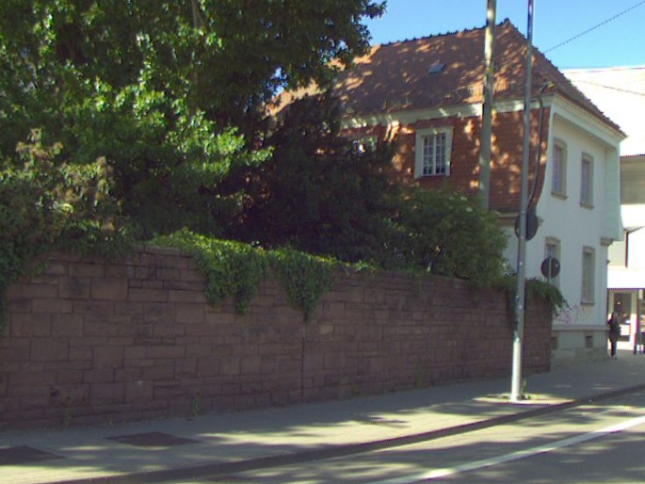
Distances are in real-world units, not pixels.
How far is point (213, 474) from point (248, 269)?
16.6 ft

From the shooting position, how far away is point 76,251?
1200 cm

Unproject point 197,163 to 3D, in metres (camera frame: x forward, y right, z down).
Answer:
(15.38, -2.07, -1.23)

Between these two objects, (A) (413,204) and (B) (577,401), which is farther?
(A) (413,204)

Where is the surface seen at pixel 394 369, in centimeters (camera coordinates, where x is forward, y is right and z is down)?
(1888, 141, 247)

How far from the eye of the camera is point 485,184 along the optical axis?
26.2 m

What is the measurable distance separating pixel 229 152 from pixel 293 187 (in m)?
1.83

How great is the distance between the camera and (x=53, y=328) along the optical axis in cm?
1166

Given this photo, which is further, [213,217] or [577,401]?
[577,401]

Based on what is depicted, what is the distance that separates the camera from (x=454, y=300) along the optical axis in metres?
21.3

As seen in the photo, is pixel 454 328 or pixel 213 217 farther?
pixel 454 328

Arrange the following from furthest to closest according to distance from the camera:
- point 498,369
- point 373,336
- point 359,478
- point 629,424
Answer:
point 498,369
point 373,336
point 629,424
point 359,478

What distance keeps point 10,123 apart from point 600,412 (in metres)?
11.2

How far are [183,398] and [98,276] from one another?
7.64ft

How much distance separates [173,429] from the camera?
11761 mm

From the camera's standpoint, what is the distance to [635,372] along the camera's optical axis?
26.7 metres

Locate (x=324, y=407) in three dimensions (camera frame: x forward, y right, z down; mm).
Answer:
(14963, 12, 2571)

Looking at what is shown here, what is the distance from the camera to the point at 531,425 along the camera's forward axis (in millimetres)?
14777

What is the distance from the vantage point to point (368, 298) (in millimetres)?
17914

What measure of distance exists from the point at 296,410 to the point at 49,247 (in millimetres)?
4916

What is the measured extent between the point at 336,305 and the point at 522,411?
12.0ft

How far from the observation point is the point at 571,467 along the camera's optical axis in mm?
10522

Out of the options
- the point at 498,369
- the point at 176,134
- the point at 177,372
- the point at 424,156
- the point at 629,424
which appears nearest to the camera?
the point at 177,372
